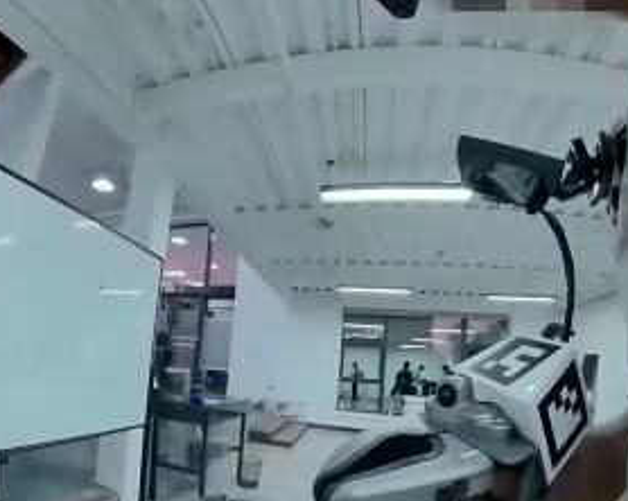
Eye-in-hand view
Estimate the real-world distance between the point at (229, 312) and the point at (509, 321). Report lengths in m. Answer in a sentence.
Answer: The direct distance between the point at (229, 312) and the point at (509, 321) works out to 4.80 m.
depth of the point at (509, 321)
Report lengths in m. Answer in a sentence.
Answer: Relative to the camera, the point at (509, 321) sits at a depth of 5.69 m.
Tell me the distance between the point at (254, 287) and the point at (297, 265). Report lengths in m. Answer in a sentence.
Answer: Measured point to point, the point at (254, 287) and the point at (297, 265) are 0.97 m apart.
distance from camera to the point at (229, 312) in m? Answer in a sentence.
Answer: In camera coordinates, the point at (229, 312) has a depth of 5.57 m.
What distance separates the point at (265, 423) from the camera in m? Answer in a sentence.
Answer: The distance from the camera to the point at (265, 423) is 5.01 m.
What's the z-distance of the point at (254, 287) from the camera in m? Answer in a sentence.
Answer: The point at (254, 287) lies at roughly 5.74 m from the camera.
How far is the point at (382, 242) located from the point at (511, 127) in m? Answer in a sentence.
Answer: The segment joining the point at (382, 242) and the point at (511, 127) has a length of 2.41 m.
